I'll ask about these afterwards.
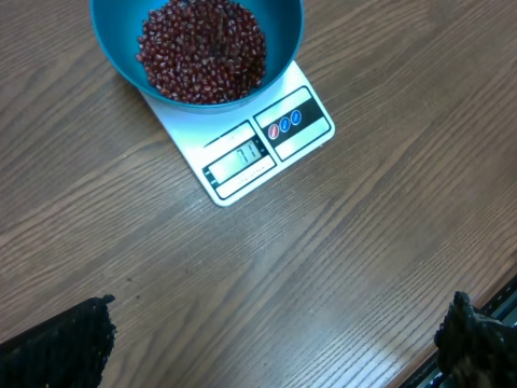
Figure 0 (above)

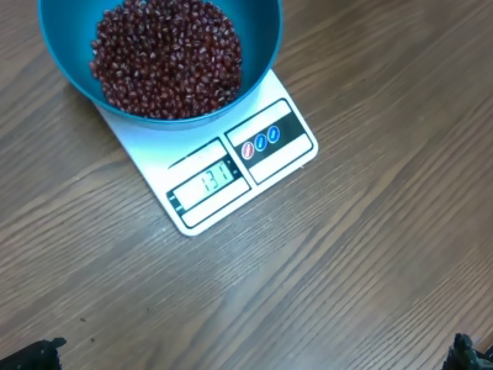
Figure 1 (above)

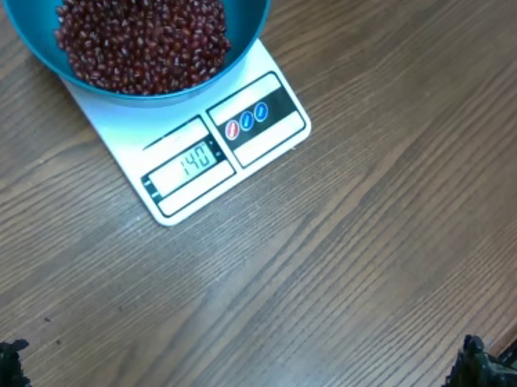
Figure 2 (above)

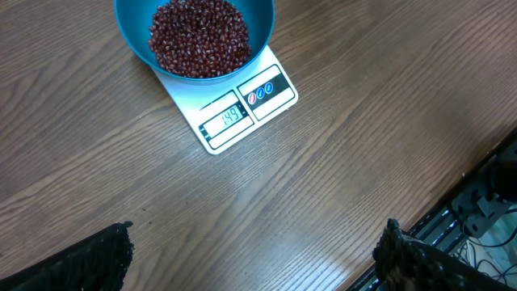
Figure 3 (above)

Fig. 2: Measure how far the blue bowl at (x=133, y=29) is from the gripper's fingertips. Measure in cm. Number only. 29.2
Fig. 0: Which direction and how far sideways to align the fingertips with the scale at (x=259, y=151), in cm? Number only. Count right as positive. -2.4
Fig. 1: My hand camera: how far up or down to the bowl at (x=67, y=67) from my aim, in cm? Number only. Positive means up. +4.8
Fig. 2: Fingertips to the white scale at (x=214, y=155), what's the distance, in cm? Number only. 27.8
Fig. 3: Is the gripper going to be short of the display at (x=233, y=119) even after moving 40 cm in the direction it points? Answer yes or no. No
